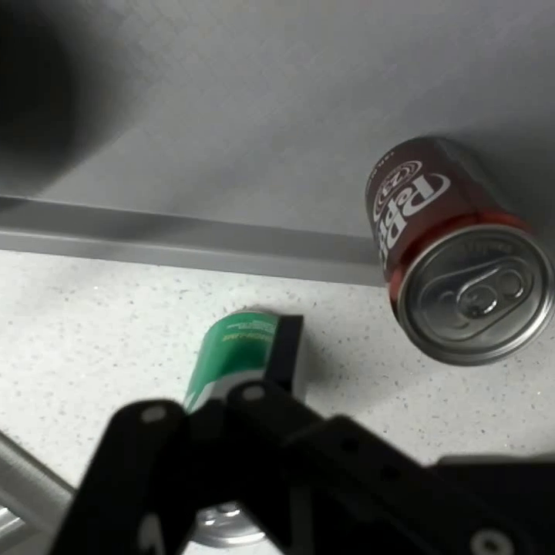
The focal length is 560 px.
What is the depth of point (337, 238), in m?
0.284
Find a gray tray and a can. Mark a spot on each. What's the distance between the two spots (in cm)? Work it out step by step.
Gray tray: at (193, 122), depth ≈ 25.5 cm
Can: at (471, 280), depth ≈ 18.3 cm
Difference across the image ≈ 13.1 cm
Depth difference = 25.5 - 18.3 = 7.2 cm
Distance = √(difference across the image² + depth difference²) = √(13.1² + 7.2²) = 14.9 cm
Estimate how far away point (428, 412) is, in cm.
34.6
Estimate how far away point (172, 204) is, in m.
0.271
